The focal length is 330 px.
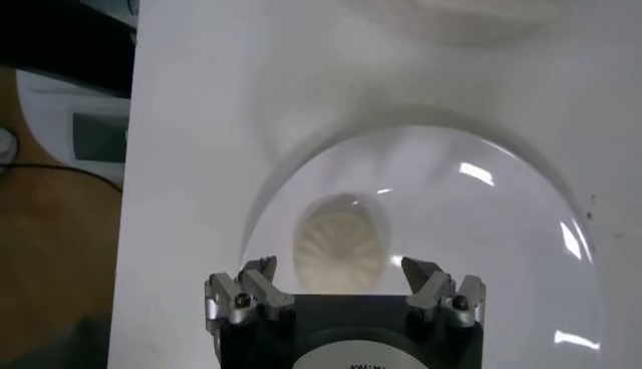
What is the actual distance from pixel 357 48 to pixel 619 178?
0.272 meters

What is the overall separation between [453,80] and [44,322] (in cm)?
145.7

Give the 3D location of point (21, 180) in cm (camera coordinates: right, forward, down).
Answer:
(-103.3, 110.9, -1.7)

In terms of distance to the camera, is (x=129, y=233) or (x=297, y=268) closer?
(x=297, y=268)

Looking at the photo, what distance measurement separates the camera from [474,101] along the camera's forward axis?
30.7 centimetres

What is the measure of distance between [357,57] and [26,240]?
135.7cm

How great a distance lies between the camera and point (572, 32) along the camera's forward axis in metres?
0.303

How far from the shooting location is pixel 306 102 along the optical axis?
315 mm

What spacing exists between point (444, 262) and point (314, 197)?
0.135 metres

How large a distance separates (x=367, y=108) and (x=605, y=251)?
25.7cm

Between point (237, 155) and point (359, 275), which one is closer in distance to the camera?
point (359, 275)

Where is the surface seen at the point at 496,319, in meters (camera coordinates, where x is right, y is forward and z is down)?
(0.159, 0.303, 0.124)

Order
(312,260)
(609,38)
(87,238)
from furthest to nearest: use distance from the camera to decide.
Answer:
(87,238), (609,38), (312,260)

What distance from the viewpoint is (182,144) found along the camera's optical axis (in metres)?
0.320

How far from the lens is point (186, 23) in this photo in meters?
0.320

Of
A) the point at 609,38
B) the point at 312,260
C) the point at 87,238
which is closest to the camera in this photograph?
the point at 312,260

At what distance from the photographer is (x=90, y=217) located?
1.097 m

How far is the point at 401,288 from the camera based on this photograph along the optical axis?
306 mm

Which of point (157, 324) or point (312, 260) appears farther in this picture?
point (157, 324)

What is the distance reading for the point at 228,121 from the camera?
0.318 metres

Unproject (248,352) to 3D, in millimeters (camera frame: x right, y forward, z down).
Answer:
(-30, 129, 66)

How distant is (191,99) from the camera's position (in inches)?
12.59

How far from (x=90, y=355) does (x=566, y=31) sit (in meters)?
1.194
